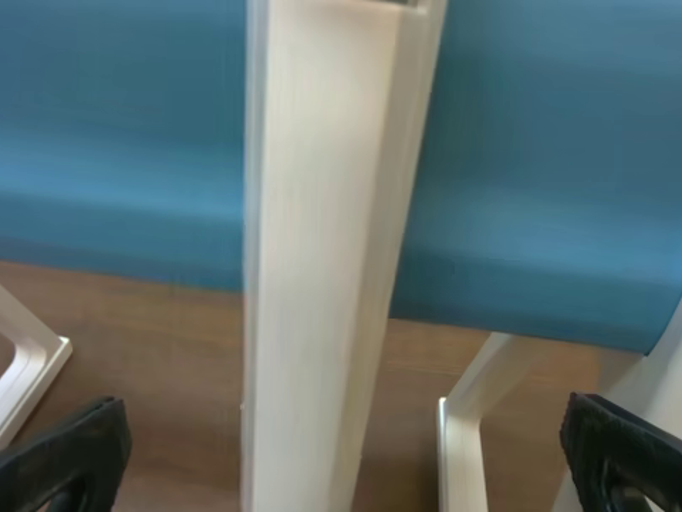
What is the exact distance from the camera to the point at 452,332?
15.05 inches

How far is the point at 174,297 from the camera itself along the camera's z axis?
0.392 metres

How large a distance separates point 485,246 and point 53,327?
369 mm

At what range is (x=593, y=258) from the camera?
0.097 m

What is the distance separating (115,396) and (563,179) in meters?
0.323

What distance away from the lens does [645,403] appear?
0.104 metres

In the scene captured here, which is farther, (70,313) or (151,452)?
(70,313)

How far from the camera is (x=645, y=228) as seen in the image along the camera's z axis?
0.305ft

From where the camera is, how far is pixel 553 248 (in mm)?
97

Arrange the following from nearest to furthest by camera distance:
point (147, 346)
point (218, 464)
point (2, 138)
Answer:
point (2, 138) → point (218, 464) → point (147, 346)

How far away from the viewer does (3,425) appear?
284 mm

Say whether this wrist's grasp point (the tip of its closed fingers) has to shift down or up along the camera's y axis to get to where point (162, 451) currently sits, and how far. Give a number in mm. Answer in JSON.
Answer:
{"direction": "down", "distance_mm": 93}

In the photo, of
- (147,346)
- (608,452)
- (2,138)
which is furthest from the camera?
(147,346)

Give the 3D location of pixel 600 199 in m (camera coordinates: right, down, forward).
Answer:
(0.052, -0.011, 0.092)

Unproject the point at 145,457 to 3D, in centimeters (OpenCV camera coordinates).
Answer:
(-12.2, 12.6, 29.0)

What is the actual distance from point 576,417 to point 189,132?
9.9 centimetres

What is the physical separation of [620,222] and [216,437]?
0.920 feet

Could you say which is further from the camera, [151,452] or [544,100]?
[151,452]

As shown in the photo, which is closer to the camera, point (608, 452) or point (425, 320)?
point (608, 452)

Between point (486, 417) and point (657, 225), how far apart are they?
26.6cm

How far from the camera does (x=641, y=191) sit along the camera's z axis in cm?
9.0

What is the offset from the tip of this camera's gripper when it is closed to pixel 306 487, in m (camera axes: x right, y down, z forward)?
(-0.009, 0.019, 0.001)

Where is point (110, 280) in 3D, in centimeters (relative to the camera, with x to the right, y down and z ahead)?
(-19.8, 2.2, 40.1)

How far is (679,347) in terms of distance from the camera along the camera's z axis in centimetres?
9.6

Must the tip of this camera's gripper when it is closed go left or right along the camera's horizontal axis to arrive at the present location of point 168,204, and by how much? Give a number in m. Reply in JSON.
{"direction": "left", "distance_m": 0.040}

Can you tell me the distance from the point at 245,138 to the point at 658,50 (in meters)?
0.077

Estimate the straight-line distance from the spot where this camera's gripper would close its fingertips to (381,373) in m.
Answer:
0.256
